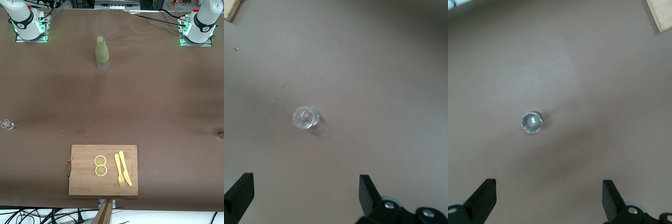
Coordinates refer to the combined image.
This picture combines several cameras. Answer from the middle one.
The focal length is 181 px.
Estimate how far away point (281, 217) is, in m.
0.467
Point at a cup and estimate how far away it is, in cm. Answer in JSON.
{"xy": [305, 117], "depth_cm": 45.0}
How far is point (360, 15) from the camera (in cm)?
41.9
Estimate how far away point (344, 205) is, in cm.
42.7
